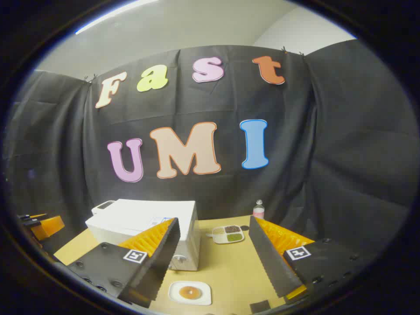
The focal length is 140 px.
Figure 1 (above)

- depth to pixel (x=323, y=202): 56.5 centimeters
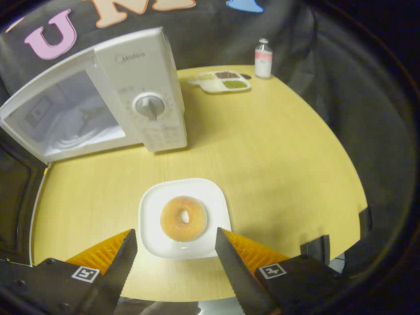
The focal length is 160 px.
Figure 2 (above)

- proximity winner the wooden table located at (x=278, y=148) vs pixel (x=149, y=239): pixel (x=149, y=239)
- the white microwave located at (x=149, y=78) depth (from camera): 16.4 centimeters
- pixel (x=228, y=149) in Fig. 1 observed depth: 71.5 centimeters
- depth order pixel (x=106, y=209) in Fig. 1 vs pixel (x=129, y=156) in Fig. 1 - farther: pixel (x=129, y=156) in Fig. 1
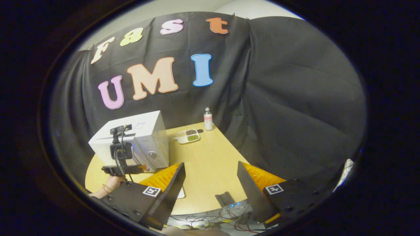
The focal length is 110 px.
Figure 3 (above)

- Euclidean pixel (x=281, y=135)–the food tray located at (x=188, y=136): 65.6 centimeters
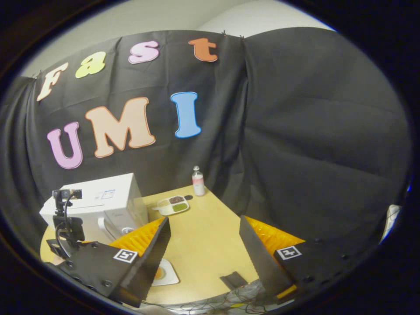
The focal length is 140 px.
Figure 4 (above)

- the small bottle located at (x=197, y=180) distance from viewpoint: 71.6 centimeters
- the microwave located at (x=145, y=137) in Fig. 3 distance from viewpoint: 35.0 centimeters
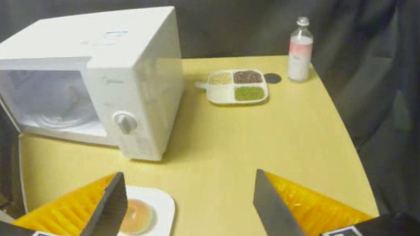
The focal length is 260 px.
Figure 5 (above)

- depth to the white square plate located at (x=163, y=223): 39.0 centimeters
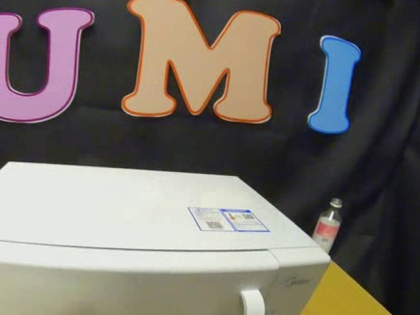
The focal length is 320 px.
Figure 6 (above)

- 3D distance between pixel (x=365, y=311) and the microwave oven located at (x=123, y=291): 55.1 centimeters
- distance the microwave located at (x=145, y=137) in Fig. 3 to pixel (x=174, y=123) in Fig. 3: 48.3 centimeters
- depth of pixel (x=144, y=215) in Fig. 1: 45.5 centimeters
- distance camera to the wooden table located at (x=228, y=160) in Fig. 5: 49.5 centimeters
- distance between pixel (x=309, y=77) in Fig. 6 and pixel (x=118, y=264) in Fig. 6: 70.7 centimeters
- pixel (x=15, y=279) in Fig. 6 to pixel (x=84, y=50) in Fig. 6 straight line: 57.2 centimeters
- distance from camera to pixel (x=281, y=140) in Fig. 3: 58.6 centimeters
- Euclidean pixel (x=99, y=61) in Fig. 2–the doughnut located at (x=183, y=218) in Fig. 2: 27.6 centimeters
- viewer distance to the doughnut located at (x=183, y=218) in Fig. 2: 22.4 centimeters
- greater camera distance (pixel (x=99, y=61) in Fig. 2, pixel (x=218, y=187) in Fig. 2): pixel (x=218, y=187) in Fig. 2
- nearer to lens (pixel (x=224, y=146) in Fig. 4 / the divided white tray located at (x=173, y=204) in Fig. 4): the divided white tray located at (x=173, y=204) in Fig. 4
